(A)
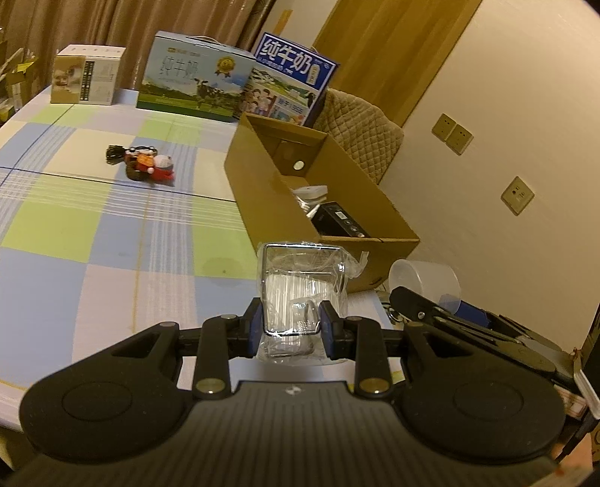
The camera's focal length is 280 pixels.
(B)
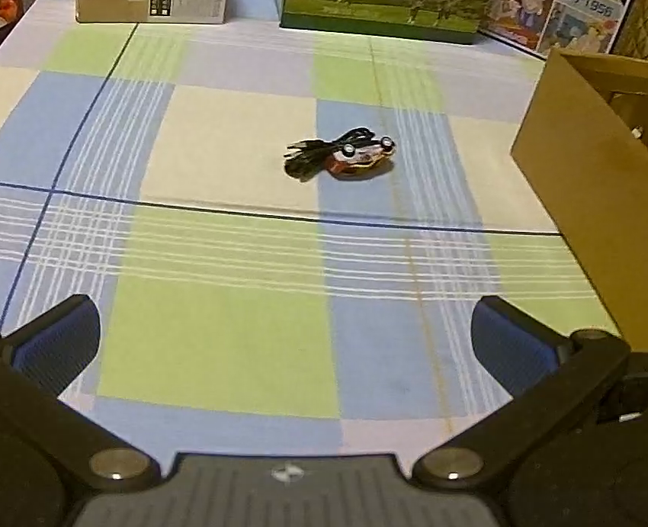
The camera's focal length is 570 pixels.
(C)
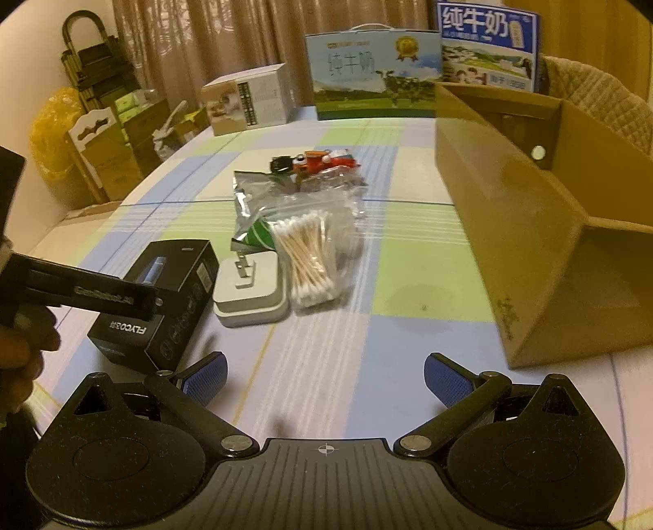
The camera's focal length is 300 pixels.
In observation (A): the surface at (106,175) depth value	39.0 cm
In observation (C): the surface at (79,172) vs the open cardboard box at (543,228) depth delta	92.5 cm
